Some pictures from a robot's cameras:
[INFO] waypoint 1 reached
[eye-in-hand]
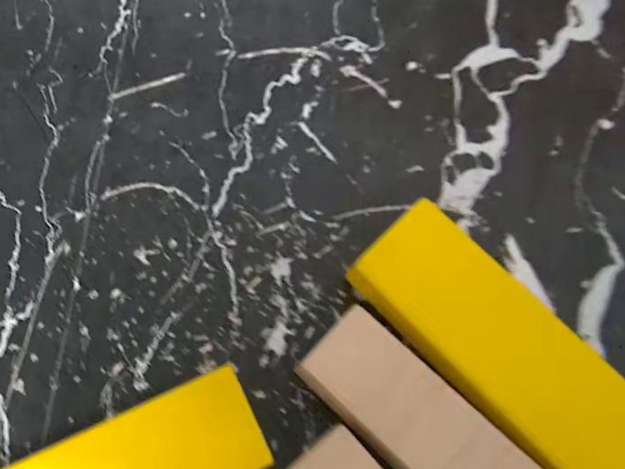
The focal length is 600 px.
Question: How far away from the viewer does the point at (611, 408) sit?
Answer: 20.0 centimetres.

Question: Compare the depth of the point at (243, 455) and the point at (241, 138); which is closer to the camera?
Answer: The point at (243, 455) is nearer the lens.

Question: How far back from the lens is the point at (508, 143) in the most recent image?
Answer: 23.7 centimetres or so.

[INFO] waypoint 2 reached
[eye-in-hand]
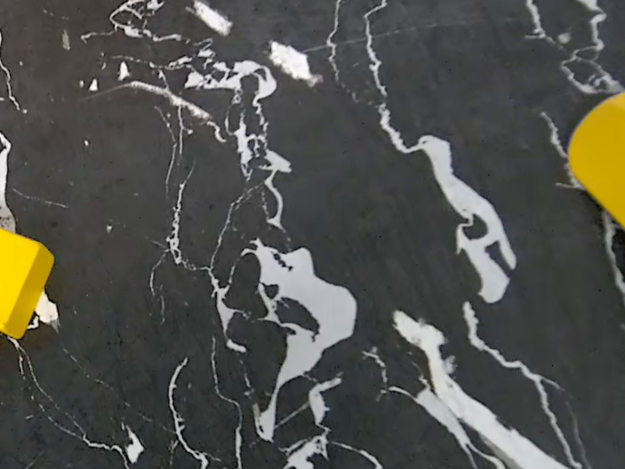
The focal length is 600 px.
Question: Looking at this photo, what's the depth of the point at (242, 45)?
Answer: 23.0 centimetres or so.

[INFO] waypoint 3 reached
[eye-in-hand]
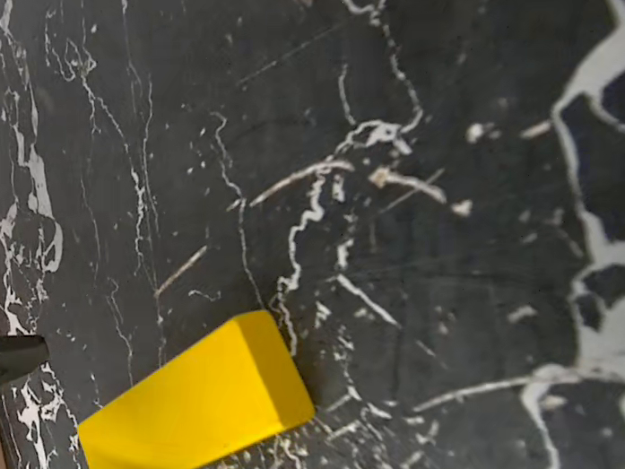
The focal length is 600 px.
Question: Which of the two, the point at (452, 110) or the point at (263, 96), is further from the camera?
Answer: The point at (263, 96) is deeper.

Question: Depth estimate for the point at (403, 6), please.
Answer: Estimated at 15.5 centimetres.

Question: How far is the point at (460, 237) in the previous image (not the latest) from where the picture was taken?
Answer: 20.8 centimetres from the camera.

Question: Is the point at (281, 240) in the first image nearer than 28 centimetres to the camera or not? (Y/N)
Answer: Y

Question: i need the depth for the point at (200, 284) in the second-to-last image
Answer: About 19.8 centimetres.

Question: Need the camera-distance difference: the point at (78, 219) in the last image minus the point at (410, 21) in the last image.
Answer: 7.2 centimetres behind.

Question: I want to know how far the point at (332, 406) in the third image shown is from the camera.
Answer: About 16.6 centimetres.

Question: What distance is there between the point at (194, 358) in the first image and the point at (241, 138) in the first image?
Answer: Looks like 7.5 centimetres.

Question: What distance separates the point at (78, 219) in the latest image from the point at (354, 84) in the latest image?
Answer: Best guess: 12.1 centimetres.

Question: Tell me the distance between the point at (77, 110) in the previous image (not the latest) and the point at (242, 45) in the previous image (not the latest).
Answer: About 6.4 centimetres.

